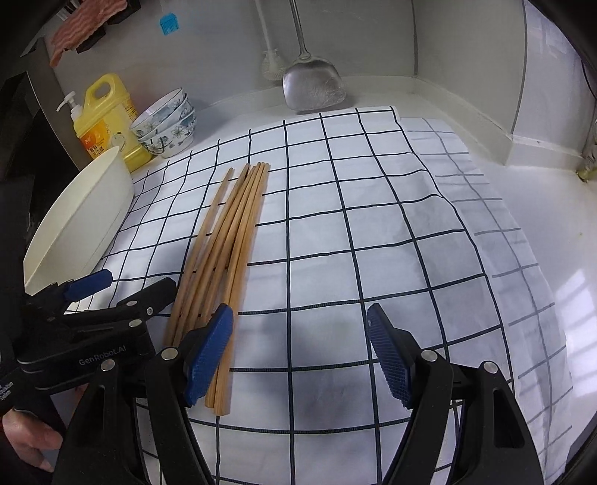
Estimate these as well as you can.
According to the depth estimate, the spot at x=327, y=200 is 192 millimetres from the camera.
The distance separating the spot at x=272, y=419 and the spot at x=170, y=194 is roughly 274 millimetres.
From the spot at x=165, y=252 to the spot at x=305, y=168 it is 165 millimetres.
